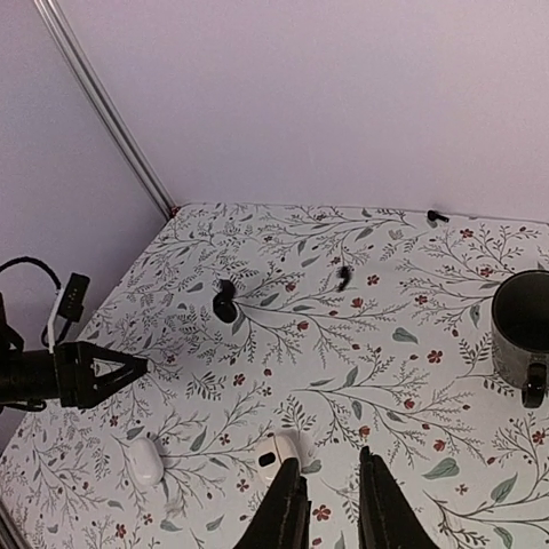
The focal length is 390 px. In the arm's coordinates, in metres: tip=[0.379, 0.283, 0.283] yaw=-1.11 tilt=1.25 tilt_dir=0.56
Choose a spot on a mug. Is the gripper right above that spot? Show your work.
Mug: at (539, 311)
Spot straight below the gripper: (424, 544)
Gap right in the picture ≈ 0.152 m
Gap up in the picture ≈ 0.189 m
Picture right, in the arm's axes = (cos(yaw), sin(yaw)) = (cos(-1.11), sin(-1.11)) = (0.445, -0.896)
Picture up, in the arm's axes = (-sin(yaw), cos(yaw)) = (0.896, 0.445)
Move = gap right × picture right + gap up × picture up = 0.152 × (0.445, -0.896) + 0.189 × (0.896, 0.445) = (0.237, -0.052) m
Target = tip + move = (0.379, 0.283) + (0.237, -0.052) = (0.616, 0.231) m
Distance to move = √(0.237² + (-0.052)²) = 0.243 m
Lined up (within 0.02 m)? 0.243 ≥ 0.02, so no
